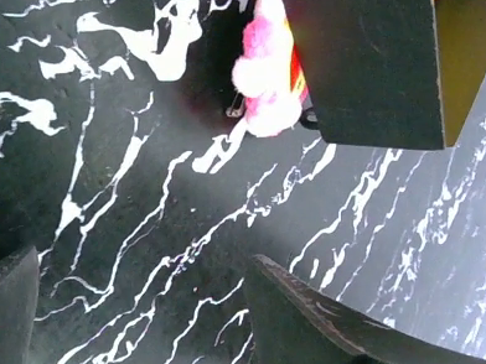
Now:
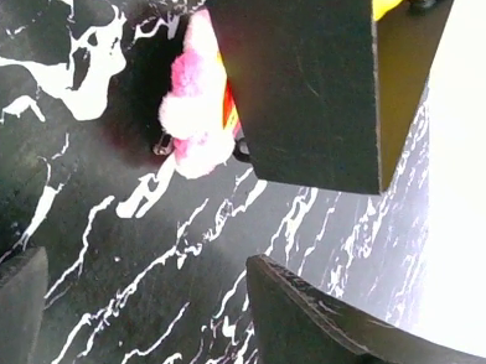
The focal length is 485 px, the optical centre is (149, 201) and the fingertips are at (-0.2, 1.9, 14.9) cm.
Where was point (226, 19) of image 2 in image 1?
out of view
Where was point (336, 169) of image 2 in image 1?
[397, 123]
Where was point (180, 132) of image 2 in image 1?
[251, 91]
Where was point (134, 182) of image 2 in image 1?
[209, 141]
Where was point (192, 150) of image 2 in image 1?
[262, 109]
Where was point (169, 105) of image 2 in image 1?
[241, 66]
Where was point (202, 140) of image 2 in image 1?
[271, 99]
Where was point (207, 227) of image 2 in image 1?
[276, 191]
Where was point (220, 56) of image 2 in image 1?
[287, 22]
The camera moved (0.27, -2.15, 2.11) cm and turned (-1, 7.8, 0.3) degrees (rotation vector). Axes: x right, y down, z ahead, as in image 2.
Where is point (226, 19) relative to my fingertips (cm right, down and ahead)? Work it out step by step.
In image 1: out of view, so can't triangulate
Depth by eye ≈ 15.1 cm
Right of the camera = (x − centre x) × depth / focal length = (226 − 149) × 15.1 / 485 = 2.4 cm
Down from the camera = (y − centre y) × depth / focal length = (19 − 201) × 15.1 / 485 = -5.7 cm
Offset = (right, down, depth) − fingertips = (2.4, -5.7, 15.1) − (-0.2, 1.9, 14.9) = (2.6, -7.6, 0.2) cm
Between the fingers? no
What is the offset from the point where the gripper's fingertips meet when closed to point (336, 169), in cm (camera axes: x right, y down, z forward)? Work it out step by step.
In image 1: (397, 123)
Lens distortion: small
Without the rotation = (397, 123) rotated by (1, -7.8, -0.3) degrees = (319, 118)
Parallax in y = 118 − 169 = -51 px
Pixels from centre = 118 − 201 = -83 px
Depth = (focal length × move down − pixels from centre × move ahead) / parallax = (485 × (-2.15) − (-83) × 2.11) / (-51) = (-1042.75 − (-175.13)) / (-51) = -867.62 / (-51) = 17.0 cm
Right of the camera = (x − centre x) × depth / focal length = (336 − 149) × 17.0 / 485 = 6.6 cm
Down from the camera = (y − centre y) × depth / focal length = (169 − 201) × 17.0 / 485 = -1.1 cm
Offset = (right, down, depth) − fingertips = (6.6, -1.1, 17.0) − (-0.2, 1.9, 14.9) = (6.8, -3.0, 2.1) cm
Between the fingers? no
